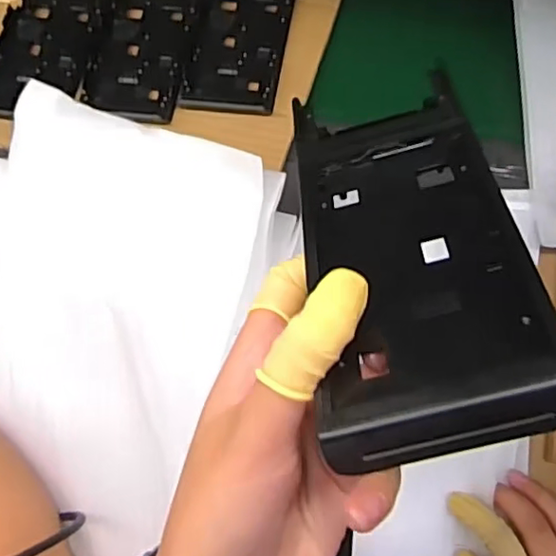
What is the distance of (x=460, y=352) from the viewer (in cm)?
18.3

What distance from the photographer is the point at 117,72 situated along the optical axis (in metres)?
0.517

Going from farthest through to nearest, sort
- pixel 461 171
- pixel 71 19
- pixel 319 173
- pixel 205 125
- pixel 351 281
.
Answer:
1. pixel 71 19
2. pixel 205 125
3. pixel 319 173
4. pixel 461 171
5. pixel 351 281

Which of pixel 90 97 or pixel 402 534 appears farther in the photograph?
pixel 90 97

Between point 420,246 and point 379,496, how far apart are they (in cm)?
8.8

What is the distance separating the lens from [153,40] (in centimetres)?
52.5

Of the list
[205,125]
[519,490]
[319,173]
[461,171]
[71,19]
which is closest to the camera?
[461,171]

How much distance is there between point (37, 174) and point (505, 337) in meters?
0.349

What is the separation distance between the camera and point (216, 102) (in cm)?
49.9

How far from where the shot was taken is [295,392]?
18.4 cm

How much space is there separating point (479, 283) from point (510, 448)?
0.239 meters

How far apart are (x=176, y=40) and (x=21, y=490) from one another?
1.167 ft

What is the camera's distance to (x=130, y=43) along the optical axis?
53.0 cm

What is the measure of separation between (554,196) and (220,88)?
0.905 feet

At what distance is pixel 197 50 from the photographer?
0.511 m

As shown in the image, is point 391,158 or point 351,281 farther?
point 391,158

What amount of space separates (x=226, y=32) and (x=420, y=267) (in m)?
0.382

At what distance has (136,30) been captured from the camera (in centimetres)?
53.4

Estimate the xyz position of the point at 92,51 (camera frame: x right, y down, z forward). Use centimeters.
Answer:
(-15.6, -19.4, 53.0)

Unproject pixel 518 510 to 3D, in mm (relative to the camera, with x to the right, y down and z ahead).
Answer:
(144, 138, 362)

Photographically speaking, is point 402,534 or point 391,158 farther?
point 402,534

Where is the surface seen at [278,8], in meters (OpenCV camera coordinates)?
(0.001, -0.236, 0.520)

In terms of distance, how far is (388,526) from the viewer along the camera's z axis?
39.6 cm
